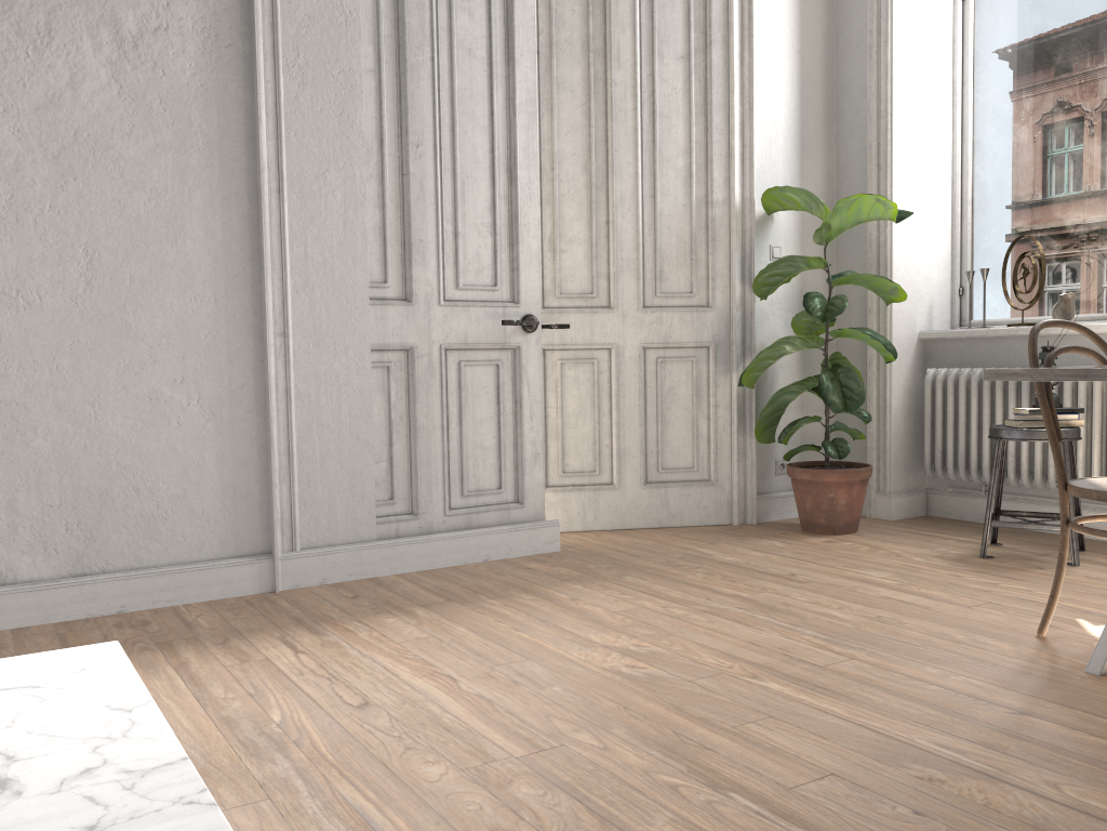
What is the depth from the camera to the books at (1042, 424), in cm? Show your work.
Edges: (1004, 424), (1085, 423)
Real size parallel to the image plane ~ 32.8 cm
Size in the image = sqrt((1085 - 1004)**2 + (424 - 423)**2) = 81 px
Focal length ~ 960 px
Depth = focal length * real size / size in the image = 960 * 32.8 / 81 = 388.7 cm
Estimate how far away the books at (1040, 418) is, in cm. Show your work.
Edges: (1006, 420), (1081, 418)
Real size parallel to the image plane ~ 30.5 cm
Size in the image = sqrt((1081 - 1006)**2 + (420 - 418)**2) = 75 px
Depth = focal length * real size / size in the image = 960 * 30.5 / 75 = 390.4 cm
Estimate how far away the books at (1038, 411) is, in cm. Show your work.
Edges: (1012, 411), (1084, 411)
Real size parallel to the image plane ~ 29.3 cm
Size in the image = 1084 - 1012 = 72 px
Depth = focal length * real size / size in the image = 960 * 29.3 / 72 = 390.7 cm
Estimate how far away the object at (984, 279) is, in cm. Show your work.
Edges: (984, 267), (984, 328)
Real size parallel to the image plane ~ 29.5 cm
Size in the image = 328 - 267 = 61 px
Depth = focal length * real size / size in the image = 960 * 29.5 / 61 = 464.3 cm
